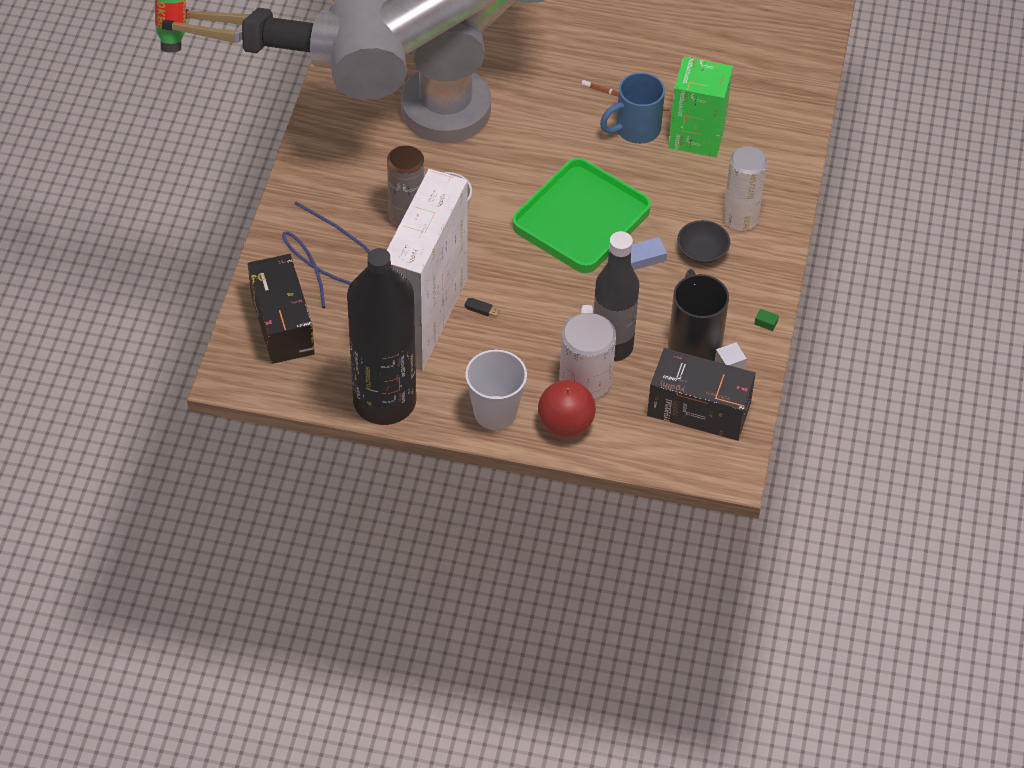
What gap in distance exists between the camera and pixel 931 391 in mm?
4318

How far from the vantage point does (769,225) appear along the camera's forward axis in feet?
11.833

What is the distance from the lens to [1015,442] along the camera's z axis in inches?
167.56

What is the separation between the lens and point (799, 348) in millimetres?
4369

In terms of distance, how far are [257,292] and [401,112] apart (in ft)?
1.467

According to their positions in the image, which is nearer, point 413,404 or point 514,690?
point 413,404

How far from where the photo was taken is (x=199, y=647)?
398.5cm

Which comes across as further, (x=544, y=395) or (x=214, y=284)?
(x=214, y=284)

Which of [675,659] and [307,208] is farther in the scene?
[675,659]

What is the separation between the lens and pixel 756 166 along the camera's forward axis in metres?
3.496

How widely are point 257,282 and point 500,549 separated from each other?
859mm

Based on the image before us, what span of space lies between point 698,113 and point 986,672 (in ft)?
3.487

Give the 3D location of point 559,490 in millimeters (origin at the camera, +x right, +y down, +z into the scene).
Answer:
(81, 181, 4180)

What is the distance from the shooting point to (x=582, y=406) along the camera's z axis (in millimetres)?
3326

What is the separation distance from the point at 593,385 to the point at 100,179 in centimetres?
152.9

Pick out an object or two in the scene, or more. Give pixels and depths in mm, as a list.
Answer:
- plug [481,307]: 3493 mm
- tray [580,214]: 3609 mm

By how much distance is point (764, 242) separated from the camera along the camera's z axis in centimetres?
358.7

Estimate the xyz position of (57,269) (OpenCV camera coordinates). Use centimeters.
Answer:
(-82.2, -20.7, 444.5)
